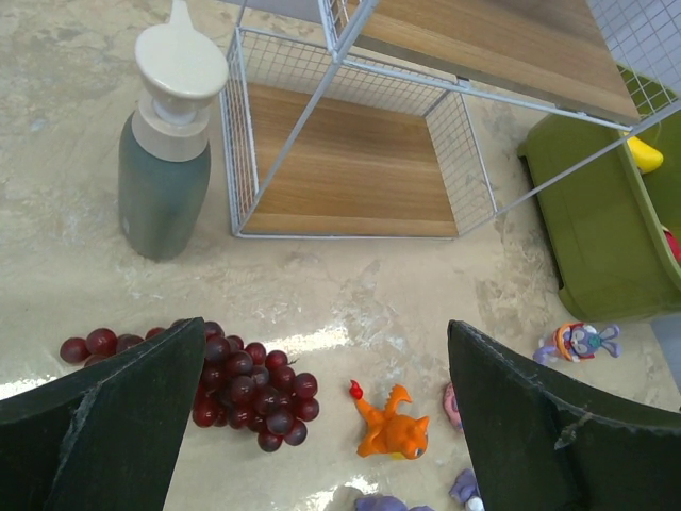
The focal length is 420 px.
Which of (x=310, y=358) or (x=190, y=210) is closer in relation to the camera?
(x=190, y=210)

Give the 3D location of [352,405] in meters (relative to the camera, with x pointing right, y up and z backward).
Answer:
(0.005, -0.147, -0.417)

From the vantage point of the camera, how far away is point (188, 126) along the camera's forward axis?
0.249m

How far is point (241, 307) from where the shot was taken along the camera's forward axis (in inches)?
15.72

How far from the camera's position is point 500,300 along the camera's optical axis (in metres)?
0.567

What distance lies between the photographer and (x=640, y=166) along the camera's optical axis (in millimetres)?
713

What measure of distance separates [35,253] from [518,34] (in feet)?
1.376

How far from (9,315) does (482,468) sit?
0.359m

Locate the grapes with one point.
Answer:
(250, 389)

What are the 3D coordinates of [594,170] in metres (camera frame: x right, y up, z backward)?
(0.342, 0.122, -0.569)

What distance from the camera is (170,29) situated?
8.77 inches

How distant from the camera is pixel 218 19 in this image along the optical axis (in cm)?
51.2

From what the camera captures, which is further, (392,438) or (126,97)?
(126,97)

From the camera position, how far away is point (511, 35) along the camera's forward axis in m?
0.303

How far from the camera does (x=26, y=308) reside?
320 mm

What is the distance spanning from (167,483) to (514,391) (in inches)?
3.83

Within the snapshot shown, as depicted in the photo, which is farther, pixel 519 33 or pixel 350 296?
pixel 350 296

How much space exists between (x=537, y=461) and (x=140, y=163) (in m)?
0.275
